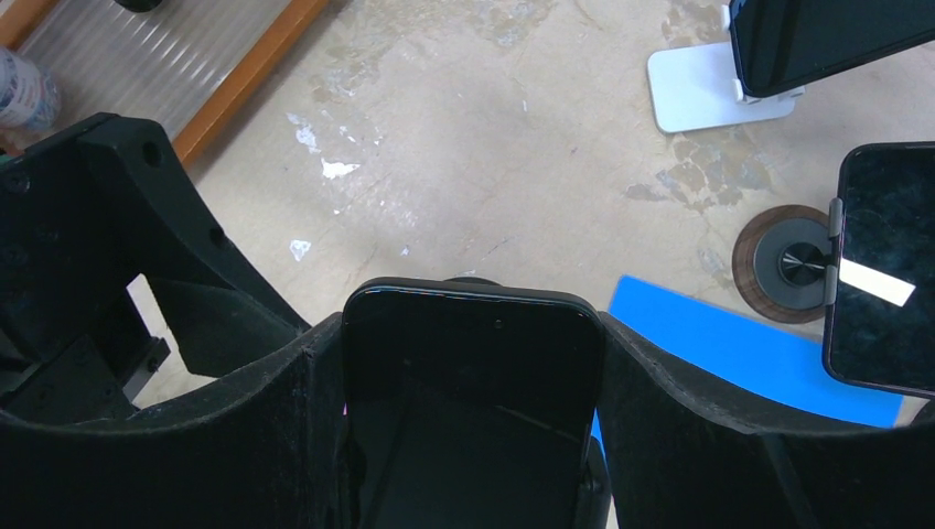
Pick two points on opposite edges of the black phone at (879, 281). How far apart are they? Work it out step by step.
True span ≈ 14.8 cm
Endpoints: (879, 144), (879, 388)
Apparent span = 388 - 144 = 244 px
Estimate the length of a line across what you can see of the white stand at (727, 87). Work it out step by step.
True span ≈ 6.4 cm
Endpoints: (721, 43), (732, 123)
Apparent span = √((732 - 721)² + (123 - 43)²) = 81 px
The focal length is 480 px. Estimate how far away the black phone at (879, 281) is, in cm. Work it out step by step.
Depth = focal length · true span / apparent span = 480 · 14.8 / 244 = 29.1 cm
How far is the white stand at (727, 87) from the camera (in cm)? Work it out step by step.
Depth = focal length · true span / apparent span = 480 · 6.4 / 81 = 37.9 cm
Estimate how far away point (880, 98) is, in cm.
38.0
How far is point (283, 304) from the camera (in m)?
0.174
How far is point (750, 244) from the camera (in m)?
0.371
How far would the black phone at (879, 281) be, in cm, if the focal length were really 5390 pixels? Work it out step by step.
Depth = focal length · true span / apparent span = 5390 · 14.8 / 244 = 326.9 cm
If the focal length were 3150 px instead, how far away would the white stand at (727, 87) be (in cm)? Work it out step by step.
Depth = focal length · true span / apparent span = 3150 · 6.4 / 81 = 248.9 cm
